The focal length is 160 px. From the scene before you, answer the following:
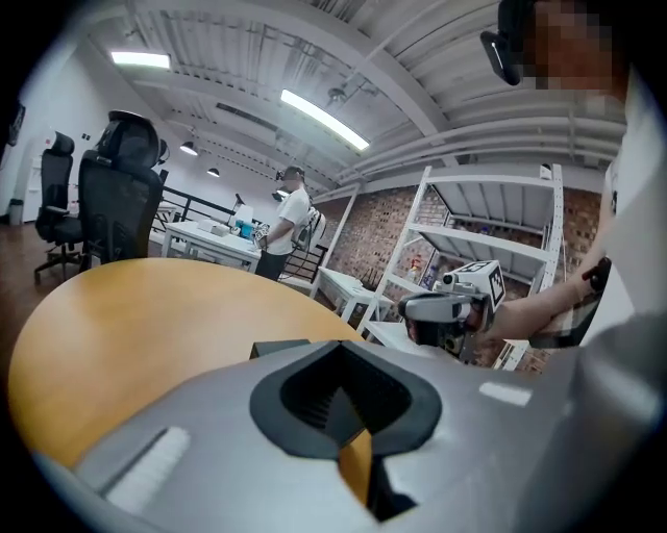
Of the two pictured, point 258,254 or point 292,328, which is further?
point 258,254

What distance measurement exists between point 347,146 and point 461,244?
265.1 cm

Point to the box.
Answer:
[275, 348]

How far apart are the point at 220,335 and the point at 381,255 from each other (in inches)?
79.24

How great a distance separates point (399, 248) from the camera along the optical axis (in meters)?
1.151

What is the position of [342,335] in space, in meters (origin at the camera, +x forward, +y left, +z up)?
(0.584, -0.028, -0.273)

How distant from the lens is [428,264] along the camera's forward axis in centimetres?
145.4

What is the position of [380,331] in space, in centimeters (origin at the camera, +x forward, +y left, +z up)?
(99.3, -30.8, -44.3)

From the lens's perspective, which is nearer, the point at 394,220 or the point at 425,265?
the point at 425,265

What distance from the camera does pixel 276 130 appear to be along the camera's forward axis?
7.636 ft

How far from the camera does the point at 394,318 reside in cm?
156.5

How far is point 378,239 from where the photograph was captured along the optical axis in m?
2.221

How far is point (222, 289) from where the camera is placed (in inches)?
20.86

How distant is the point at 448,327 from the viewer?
0.194 metres

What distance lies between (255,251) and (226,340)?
101.8 centimetres

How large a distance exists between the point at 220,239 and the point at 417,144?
7.498 ft

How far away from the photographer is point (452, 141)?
4.121 feet

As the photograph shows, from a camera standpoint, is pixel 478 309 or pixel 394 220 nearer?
pixel 478 309
